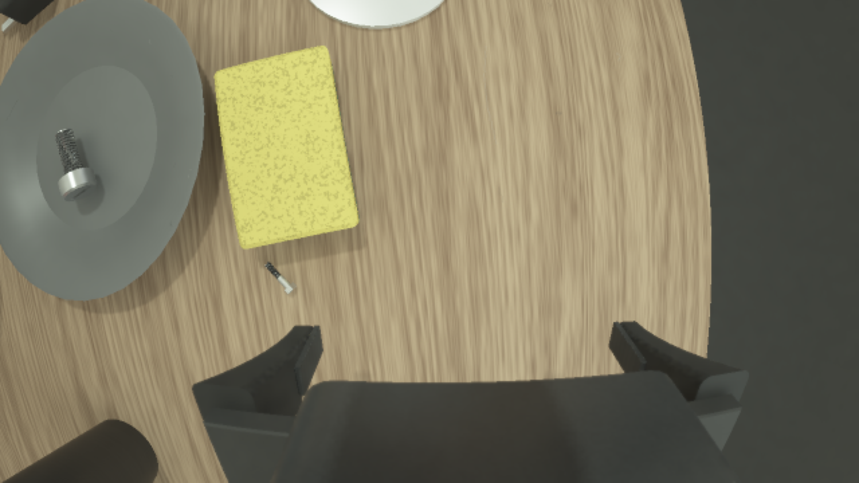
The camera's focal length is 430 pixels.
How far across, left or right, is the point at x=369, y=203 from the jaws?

4.4 cm to the left

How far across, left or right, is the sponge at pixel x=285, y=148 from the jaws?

7.8 cm to the left

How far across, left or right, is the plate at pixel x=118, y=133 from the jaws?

18.6 cm to the left

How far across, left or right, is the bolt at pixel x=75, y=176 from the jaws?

19.8 cm to the left

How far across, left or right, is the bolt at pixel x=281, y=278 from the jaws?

8.8 cm to the left

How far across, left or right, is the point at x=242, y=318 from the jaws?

11.3 cm to the left

